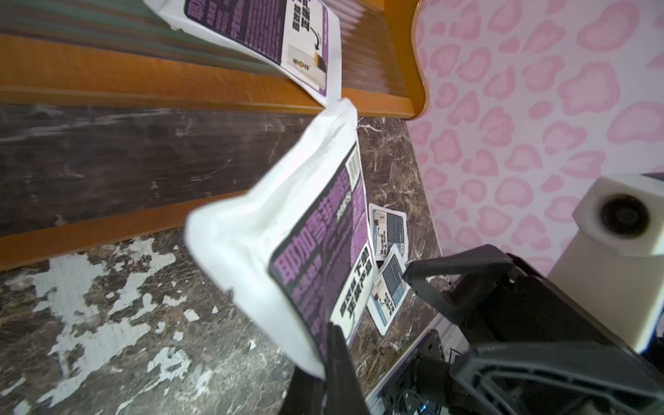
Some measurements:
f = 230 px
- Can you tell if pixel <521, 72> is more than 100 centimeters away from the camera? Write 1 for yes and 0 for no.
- 0
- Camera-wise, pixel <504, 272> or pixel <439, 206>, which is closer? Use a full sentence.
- Of pixel <504, 272> and pixel <439, 206>, the camera is closer to pixel <504, 272>.
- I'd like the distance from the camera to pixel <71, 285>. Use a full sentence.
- The z-distance from the camera to pixel <71, 285> is 18.7 centimeters.
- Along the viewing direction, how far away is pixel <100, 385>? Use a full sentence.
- From the lens, pixel <100, 385> is about 18.7 centimeters away.
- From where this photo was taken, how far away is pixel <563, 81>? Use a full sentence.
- The camera is separated from pixel <563, 81> by 46.1 centimeters.
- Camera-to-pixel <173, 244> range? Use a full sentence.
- In this image, the depth of pixel <173, 244> is roughly 23.5 centimeters.
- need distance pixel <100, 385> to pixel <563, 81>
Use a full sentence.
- Measured point to point, pixel <100, 385> and pixel <563, 81> are 80.2 centimeters apart.
